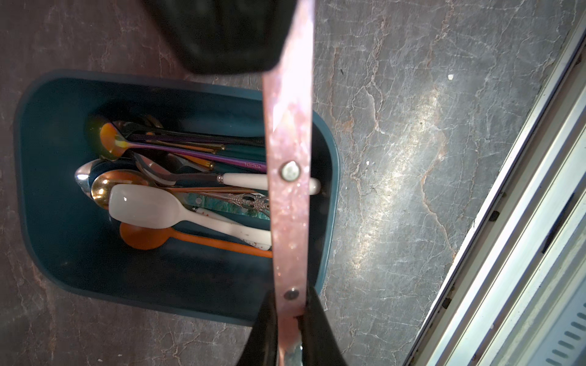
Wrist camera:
Query: For the log: distance between the storage box at (54, 241) and the spoon at (290, 206)? Use cm.
Result: 24
Query: Of the rivets at (290, 171) and point (208, 260), which one is farther from the camera?
Result: point (208, 260)
Query: What's the depth of the storage box at (54, 241) in this frame? Use cm.
Result: 18
Query: What's the distance from my viewpoint to point (412, 273)? Use cm.
Result: 21
Query: I'd like to know how much farther point (88, 197) is than the spoon at (290, 206) from where the camera is. Use cm.
Result: 14
Query: What's the depth to point (81, 282)? Use cm.
Result: 17
Query: need distance point (81, 282) to point (208, 260)
Use cm.
Result: 10
Query: For the log: distance between point (170, 273) and the rivets at (290, 171)? Use cm.
Result: 20
